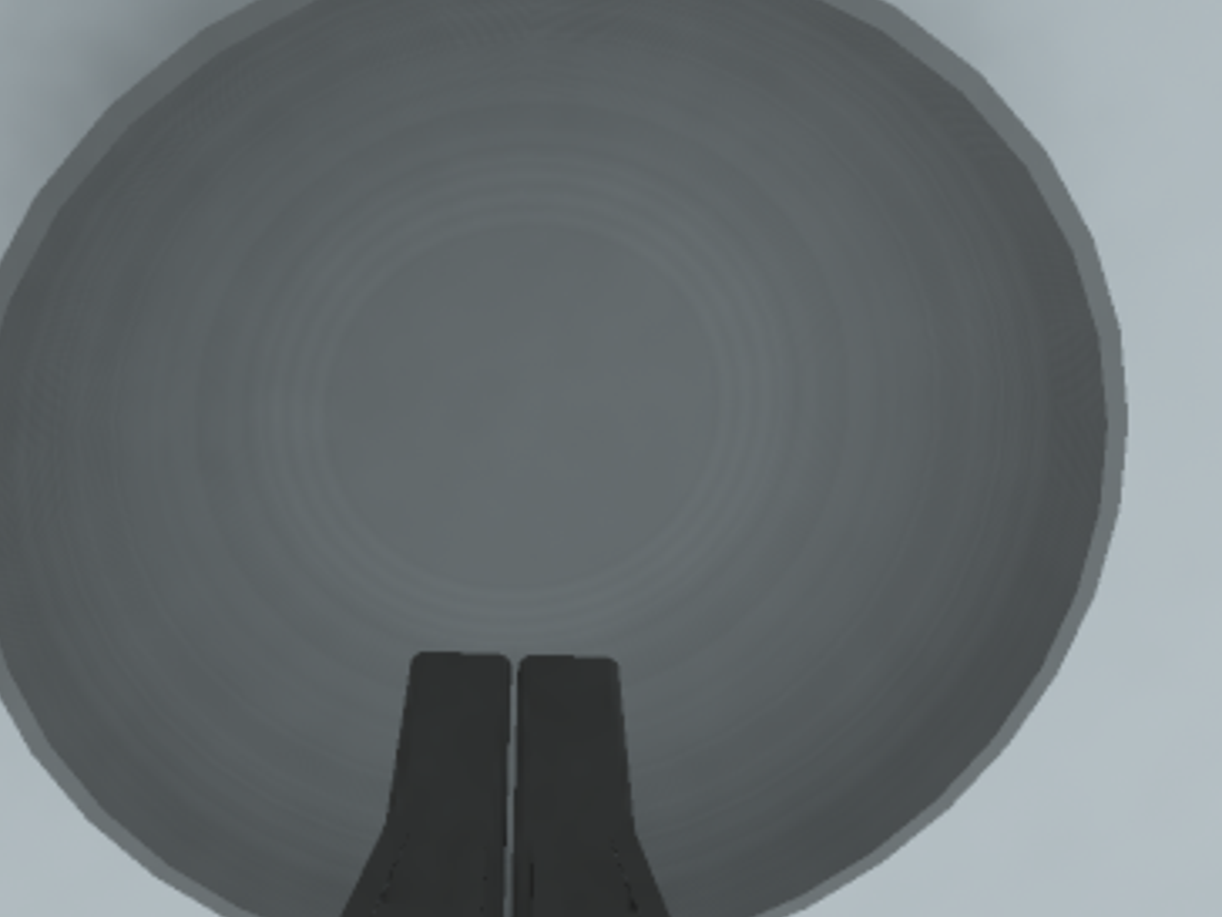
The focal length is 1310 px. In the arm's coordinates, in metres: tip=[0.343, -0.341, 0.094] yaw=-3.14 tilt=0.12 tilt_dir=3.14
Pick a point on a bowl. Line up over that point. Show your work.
Bowl: at (538, 414)
Going straight down, the gripper lands at: (460, 382)
Gap right in the image ≈ 0.014 m
Gap up in the image ≈ -0.006 m
Image right, in the arm's axes = (cos(yaw), sin(yaw)) = (cos(-3.14), sin(-3.14)) = (-1.000, -0.002)
Image up, in the arm's axes = (-sin(yaw), cos(yaw)) = (0.002, -1.000)
Move = gap right · image right + gap up · image up = 0.014 · (-1.000, -0.002) + (-0.006) · (0.002, -1.000) = (-0.014, 0.006) m
New position = tip + move = (0.343, -0.341) + (-0.014, 0.006) = (0.329, -0.335) m
Distance to move = √((-0.014)² + 0.006²) = 0.015 m
Already lined up (within 0.02 m)? 0.015 < 0.02, so yes
